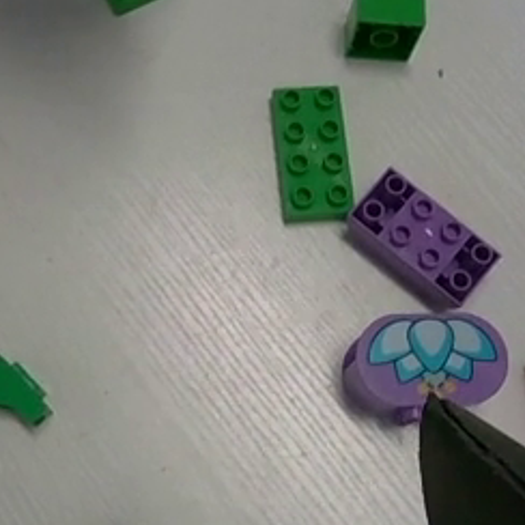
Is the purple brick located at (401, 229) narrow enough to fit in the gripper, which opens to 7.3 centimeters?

yep

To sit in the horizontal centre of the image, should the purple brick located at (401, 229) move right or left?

left

